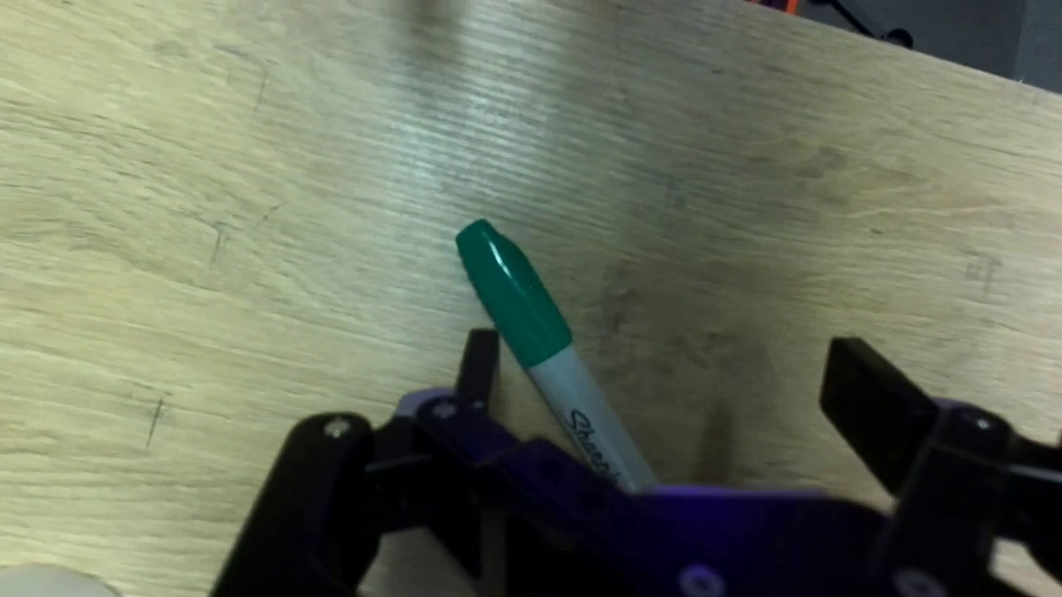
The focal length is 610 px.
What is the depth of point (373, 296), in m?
0.219
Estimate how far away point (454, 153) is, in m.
0.220
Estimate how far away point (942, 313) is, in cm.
22.9
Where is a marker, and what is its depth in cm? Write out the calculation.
Location: (514, 297)
Edge pixels: (529, 374), (573, 348)
Span in pixels = √((573 - 529)² + (374 - 348)²) = 51 px
True span ≈ 1.7 cm
Depth = focal length · true span / span in pixels = 610 · 1.7 / 51 = 20.3 cm
